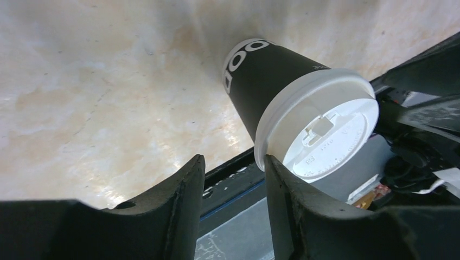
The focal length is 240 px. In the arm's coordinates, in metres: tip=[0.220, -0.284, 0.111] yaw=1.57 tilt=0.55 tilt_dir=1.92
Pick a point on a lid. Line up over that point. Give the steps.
Lid: at (315, 132)
Going straight down, the gripper lands at: (179, 91)
Error right in the picture ≈ 0.042 m
Error up in the picture ≈ 0.021 m (measured in the arm's xy plane; from this camera angle, the point appears below the landing spot)
Picture right, in the arm's axes = (cos(yaw), sin(yaw)) = (cos(1.57), sin(1.57)) = (0.001, 1.000)
Picture up, in the arm's axes = (-sin(yaw), cos(yaw)) = (-1.000, 0.001)
Move = error right × picture right + error up × picture up = 0.042 × (0.001, 1.000) + 0.021 × (-1.000, 0.001) = (-0.021, 0.042) m
Target = tip + move = (0.220, -0.284) + (-0.021, 0.042) = (0.199, -0.242) m
Distance to move = √((-0.021)² + 0.042²) = 0.047 m
Lined up already (within 0.02 m)? 0.047 ≥ 0.02, so no
